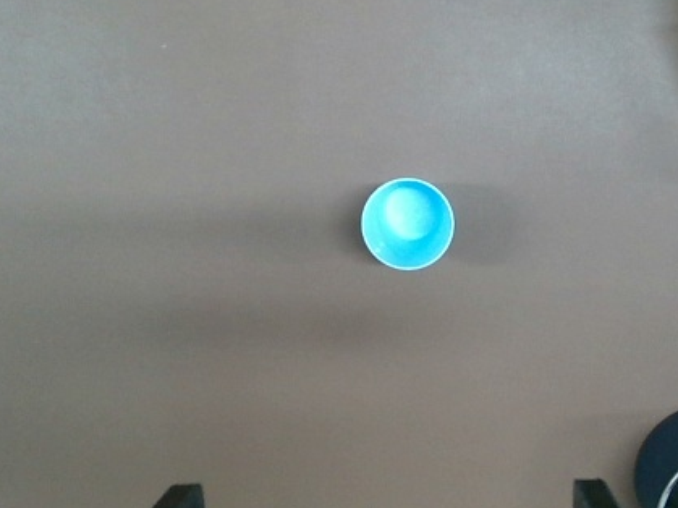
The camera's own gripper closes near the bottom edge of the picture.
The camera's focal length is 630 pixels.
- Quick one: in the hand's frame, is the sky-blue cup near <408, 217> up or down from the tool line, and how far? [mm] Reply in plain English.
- In gripper coordinates, the vertical correction needed to align with the sky-blue cup near <408, 217> is 51 millimeters up.
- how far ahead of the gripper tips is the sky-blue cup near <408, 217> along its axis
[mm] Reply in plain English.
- The approach depth from the fingertips to the sky-blue cup near <408, 217> is about 437 millimeters.
